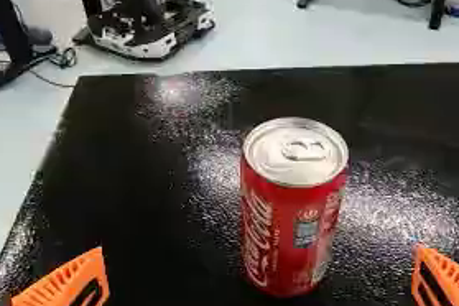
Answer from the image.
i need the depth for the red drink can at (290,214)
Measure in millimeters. 204 mm
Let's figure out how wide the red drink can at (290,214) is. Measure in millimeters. 55 mm
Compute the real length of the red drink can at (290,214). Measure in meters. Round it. 0.11 m
